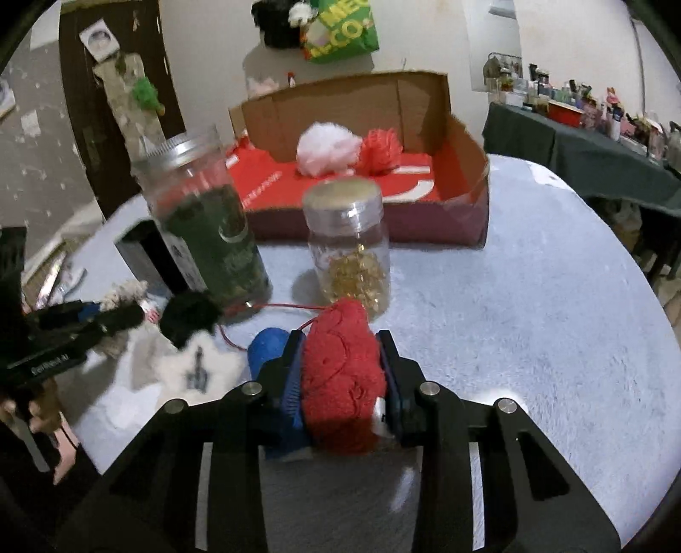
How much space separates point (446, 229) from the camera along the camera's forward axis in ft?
0.604

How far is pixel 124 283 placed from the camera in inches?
6.63

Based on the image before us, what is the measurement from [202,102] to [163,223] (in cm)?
172.3

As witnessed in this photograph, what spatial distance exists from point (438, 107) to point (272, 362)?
0.404 m

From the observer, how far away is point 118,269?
0.903ft

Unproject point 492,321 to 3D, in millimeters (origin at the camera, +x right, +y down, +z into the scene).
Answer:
(93, 30, 138)

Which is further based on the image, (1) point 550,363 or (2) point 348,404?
(1) point 550,363

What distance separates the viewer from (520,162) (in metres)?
0.334

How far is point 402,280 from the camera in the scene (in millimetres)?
178

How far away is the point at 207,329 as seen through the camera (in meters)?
0.152

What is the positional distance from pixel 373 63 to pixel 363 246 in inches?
52.22

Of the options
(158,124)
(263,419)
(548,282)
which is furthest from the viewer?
(158,124)

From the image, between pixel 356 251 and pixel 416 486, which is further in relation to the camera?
pixel 356 251

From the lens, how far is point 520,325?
13.0 centimetres

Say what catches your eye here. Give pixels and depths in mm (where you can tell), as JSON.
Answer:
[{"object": "open cardboard box", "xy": [464, 141], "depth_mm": 217}, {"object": "blue roll", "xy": [266, 347], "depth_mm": 132}, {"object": "red thread", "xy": [272, 305]}, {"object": "pink puff", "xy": [325, 147], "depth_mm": 319}, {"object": "tall jar", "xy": [204, 221], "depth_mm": 129}]

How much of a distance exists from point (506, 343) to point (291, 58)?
1499 millimetres

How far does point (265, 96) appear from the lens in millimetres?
372

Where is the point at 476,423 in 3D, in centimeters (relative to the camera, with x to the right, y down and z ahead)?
(4.1, 4.5, 6.1)
